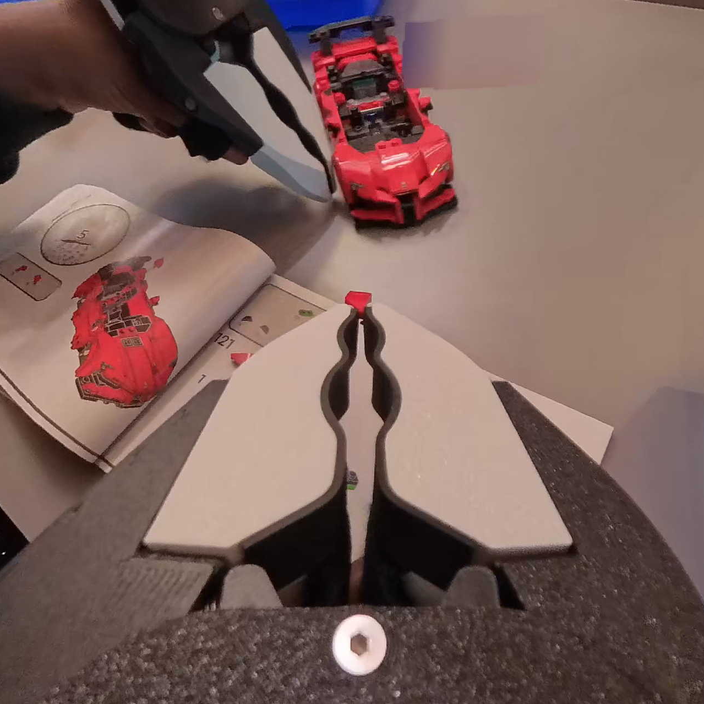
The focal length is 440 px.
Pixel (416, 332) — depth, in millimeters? Around 111 millimeters.
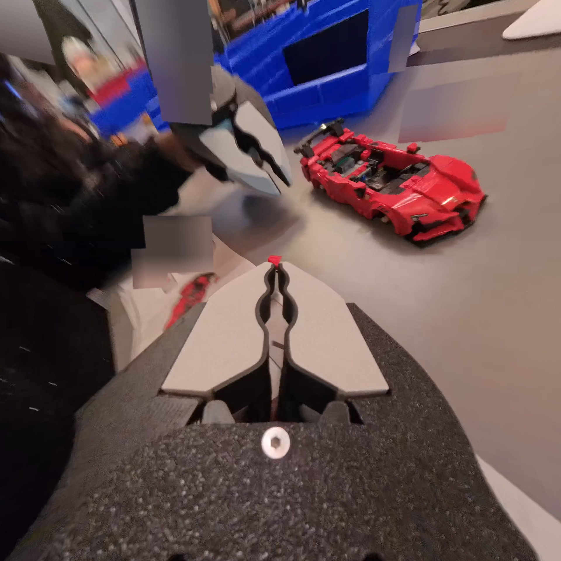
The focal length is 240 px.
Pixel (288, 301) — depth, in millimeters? Around 98 millimeters.
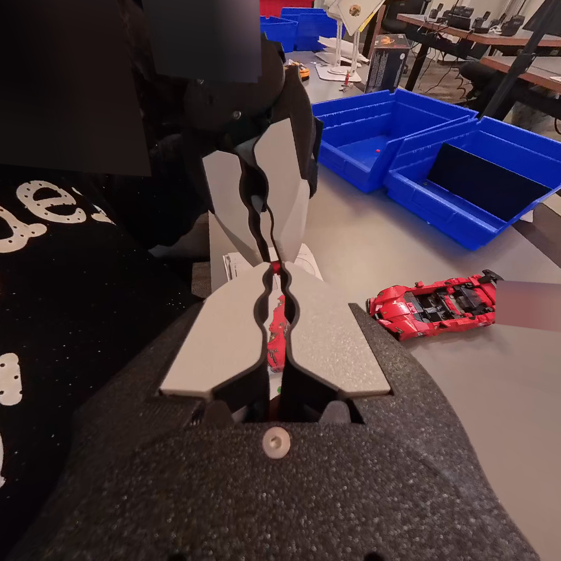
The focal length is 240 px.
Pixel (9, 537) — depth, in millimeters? Around 132 millimeters.
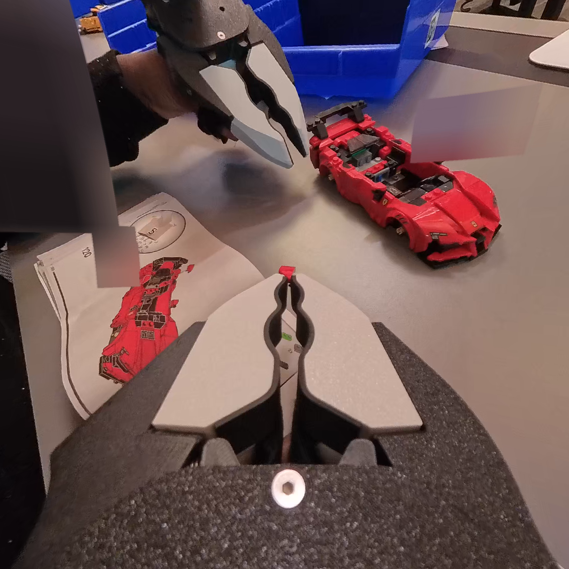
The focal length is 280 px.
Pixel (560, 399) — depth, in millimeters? Around 133 millimeters.
